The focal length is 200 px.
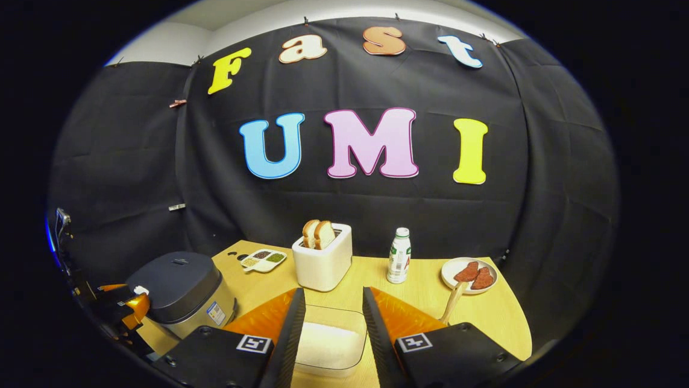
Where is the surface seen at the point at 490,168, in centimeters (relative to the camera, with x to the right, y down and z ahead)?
(64.4, -13.8, 66.5)

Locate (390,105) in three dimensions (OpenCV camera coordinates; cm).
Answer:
(19.3, -41.7, 71.1)

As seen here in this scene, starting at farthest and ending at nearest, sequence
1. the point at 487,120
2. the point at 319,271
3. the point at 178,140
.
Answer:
the point at 178,140, the point at 487,120, the point at 319,271

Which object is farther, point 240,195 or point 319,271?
point 240,195

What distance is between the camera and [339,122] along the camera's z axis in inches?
29.83

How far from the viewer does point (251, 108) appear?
0.771 metres

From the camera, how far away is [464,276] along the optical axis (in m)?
0.484

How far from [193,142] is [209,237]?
66.7 centimetres

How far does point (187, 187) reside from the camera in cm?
90.1

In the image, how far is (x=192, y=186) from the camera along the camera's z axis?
2.943ft

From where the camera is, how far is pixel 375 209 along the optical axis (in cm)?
79.0

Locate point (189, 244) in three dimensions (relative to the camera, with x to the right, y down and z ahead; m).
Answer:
(-1.044, 0.370, 0.956)

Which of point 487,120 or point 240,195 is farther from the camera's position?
point 240,195

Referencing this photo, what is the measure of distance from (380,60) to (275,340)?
1.010 metres

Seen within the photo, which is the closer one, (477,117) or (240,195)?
(477,117)

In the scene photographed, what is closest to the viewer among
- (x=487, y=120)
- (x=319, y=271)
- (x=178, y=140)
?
(x=319, y=271)

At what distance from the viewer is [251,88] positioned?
2.467 feet

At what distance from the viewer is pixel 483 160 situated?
668 mm

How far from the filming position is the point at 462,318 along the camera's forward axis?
1.060 feet

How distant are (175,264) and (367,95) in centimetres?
90.2

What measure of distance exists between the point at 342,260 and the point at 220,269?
0.471 m

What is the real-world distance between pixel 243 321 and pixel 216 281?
303mm

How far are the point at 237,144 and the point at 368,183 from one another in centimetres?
65.8
